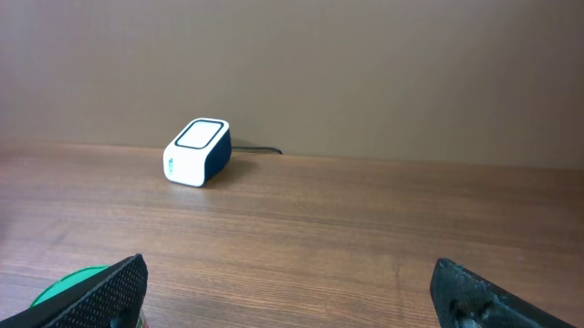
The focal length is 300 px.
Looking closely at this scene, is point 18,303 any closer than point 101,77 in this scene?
Yes

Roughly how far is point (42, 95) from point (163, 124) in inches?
11.83

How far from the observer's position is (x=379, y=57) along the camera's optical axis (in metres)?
0.53

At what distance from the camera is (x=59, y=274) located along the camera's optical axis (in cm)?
34.3

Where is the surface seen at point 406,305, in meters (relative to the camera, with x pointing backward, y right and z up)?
(-0.296, 0.118, -0.144)

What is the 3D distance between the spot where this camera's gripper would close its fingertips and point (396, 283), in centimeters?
27.5

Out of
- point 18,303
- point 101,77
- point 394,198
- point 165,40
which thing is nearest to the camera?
point 18,303

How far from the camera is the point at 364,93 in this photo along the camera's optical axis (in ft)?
1.85

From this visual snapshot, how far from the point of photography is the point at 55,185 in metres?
0.54

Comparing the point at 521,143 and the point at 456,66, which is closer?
the point at 456,66

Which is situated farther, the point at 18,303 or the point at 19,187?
the point at 19,187

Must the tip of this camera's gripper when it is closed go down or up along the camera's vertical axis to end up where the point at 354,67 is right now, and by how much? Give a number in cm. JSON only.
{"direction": "up", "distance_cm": 21.1}

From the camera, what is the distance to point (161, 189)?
20.37 inches

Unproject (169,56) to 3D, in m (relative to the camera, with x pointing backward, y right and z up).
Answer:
(-0.594, -0.242, 0.214)

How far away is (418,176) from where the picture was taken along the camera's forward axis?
548 millimetres

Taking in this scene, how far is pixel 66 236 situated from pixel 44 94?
46.1 centimetres

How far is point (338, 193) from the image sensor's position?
49.6cm

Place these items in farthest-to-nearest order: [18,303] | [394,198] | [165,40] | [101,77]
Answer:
[101,77]
[165,40]
[394,198]
[18,303]

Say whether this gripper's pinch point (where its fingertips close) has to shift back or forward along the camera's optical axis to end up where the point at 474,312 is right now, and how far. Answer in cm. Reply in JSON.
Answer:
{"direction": "back", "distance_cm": 2.1}

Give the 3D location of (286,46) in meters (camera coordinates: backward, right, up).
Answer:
(-0.550, -0.004, 0.216)

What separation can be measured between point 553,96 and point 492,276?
388 mm

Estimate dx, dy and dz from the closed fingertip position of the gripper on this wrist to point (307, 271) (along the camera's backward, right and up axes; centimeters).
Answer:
(-24.5, 2.2, -9.1)

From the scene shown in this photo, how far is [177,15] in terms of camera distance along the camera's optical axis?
0.55 meters

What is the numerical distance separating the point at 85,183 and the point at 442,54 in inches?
26.93

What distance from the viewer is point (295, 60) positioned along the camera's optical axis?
21.98 inches

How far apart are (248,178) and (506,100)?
0.49 meters

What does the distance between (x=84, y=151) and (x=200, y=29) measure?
399 mm
